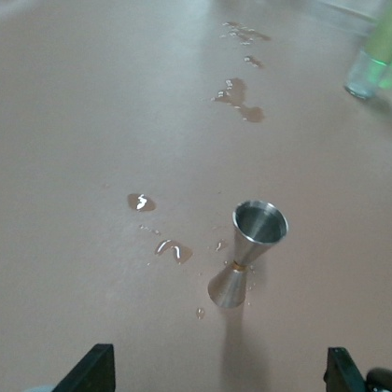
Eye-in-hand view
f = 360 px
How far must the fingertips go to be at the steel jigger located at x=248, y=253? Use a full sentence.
The steel jigger located at x=248, y=253 is located 6.3 in from the end effector's fingertips.
